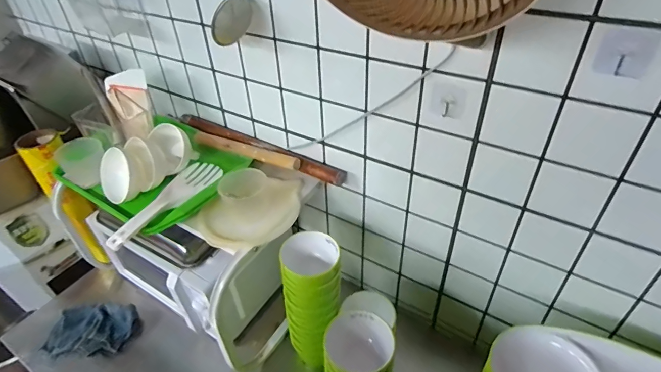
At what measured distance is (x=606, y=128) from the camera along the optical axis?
0.53 metres

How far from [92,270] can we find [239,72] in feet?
2.50

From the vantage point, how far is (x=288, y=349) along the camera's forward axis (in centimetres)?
94.9

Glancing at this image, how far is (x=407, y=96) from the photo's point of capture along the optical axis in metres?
0.66

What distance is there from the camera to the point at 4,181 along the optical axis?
1.01 m

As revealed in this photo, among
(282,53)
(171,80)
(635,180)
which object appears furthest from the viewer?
(171,80)

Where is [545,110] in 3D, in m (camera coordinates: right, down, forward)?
(0.344, -0.120, 0.628)

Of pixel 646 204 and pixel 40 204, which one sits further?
pixel 40 204

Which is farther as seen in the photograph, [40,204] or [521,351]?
[40,204]

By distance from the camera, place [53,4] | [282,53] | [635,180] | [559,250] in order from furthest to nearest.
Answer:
[53,4] > [282,53] > [559,250] > [635,180]

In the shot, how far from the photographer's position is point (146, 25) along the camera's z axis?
970 millimetres

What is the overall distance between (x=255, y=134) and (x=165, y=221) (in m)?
0.32

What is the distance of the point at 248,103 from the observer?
3.008 feet

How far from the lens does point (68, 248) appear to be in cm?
113.7

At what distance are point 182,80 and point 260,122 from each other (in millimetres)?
263

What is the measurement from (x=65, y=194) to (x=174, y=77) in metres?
0.40

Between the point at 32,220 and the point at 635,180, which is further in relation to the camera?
the point at 32,220

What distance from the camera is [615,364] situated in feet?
1.81

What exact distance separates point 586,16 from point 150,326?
1120 millimetres

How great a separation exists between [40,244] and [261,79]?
0.81 meters

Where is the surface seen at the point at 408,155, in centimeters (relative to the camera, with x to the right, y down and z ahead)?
(14.6, -5.7, 73.1)

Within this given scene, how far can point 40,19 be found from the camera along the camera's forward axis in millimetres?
1319

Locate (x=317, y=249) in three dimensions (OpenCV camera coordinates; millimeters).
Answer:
(-26, 121, 749)
